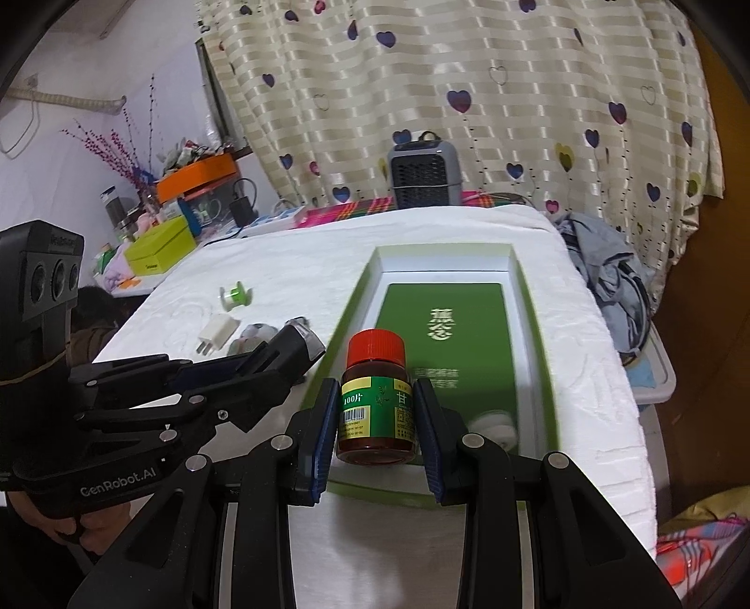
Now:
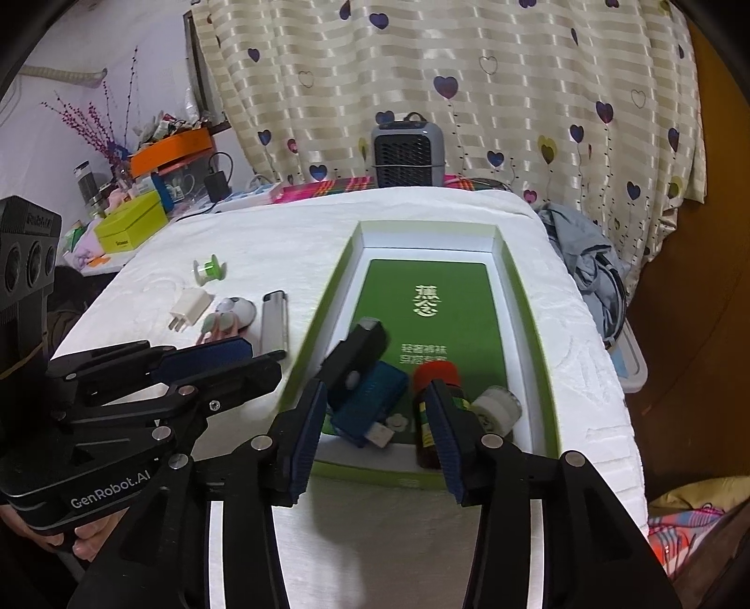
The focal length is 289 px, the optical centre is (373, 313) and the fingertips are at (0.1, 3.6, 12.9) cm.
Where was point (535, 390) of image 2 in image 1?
[542, 413]
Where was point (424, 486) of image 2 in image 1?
[428, 505]
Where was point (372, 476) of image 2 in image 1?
[377, 494]
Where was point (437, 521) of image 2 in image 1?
[438, 539]
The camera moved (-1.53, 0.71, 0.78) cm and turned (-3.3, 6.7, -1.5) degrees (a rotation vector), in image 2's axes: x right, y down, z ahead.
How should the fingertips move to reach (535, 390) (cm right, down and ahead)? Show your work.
Same point in image 1: (542, 413)
Lens distortion: too large to triangulate
Depth ~ 14.9 cm
Right of the camera ~ 9.7 cm
Down from the camera ~ 4.6 cm
Offset = (right, down, depth) - fingertips = (9.7, 4.6, 14.9) - (0.1, 3.6, 12.9) = (9.6, 1.0, 2.0) cm
Would closing now pinch that exact spot? no
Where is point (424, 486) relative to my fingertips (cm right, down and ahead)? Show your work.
Same point in image 1: (428, 505)
Lens distortion: large, but it has little effect on this depth
Corrected for the turn = (428, 505) rotated by (3.3, -6.7, 1.5) degrees = (388, 480)
Parallax in x = 388 - 424 = -36 px
Pixels from centre = 388 - 373 = 15 px
Depth = (focal length * move right - pixels from centre * move ahead) / parallax = (289 * (-1.53) - 15 * 0.78) / (-36) = (-442.17 - 11.7) / (-36) = -453.87 / (-36) = 12.6 cm
Right of the camera ~ 2.6 cm
Down from the camera ~ 8.7 cm
Offset = (right, down, depth) - fingertips = (2.6, 8.7, 12.6) - (0.1, 3.6, 12.9) = (2.5, 5.1, -0.3) cm
Would closing now pinch that exact spot? no
